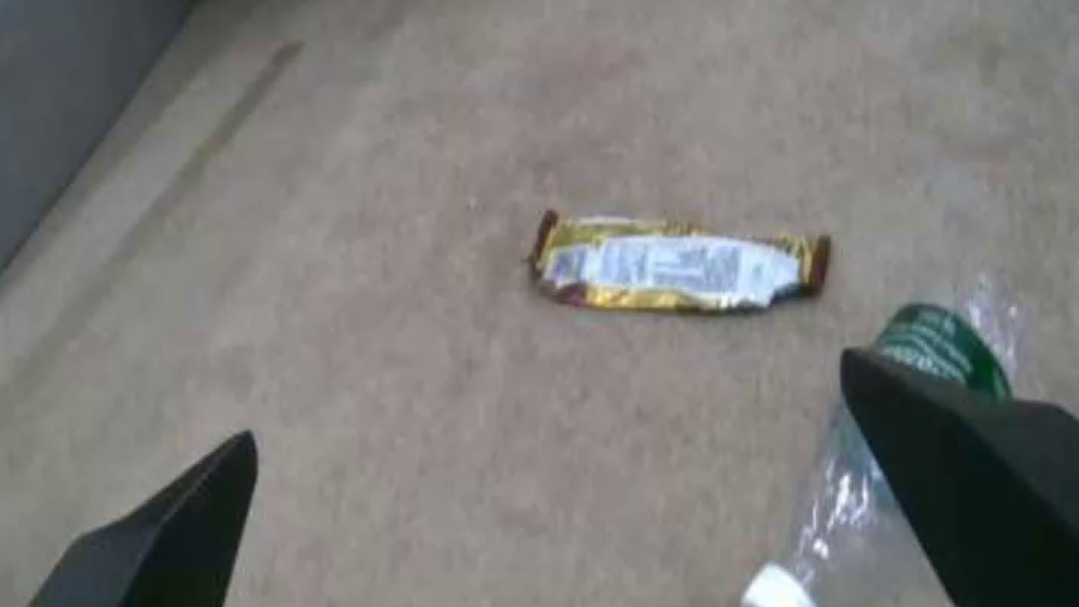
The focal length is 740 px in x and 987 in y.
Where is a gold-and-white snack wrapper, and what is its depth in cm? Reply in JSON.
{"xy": [677, 262], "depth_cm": 49.0}
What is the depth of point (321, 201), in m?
0.680
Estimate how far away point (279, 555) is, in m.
0.440
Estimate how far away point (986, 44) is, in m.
0.568
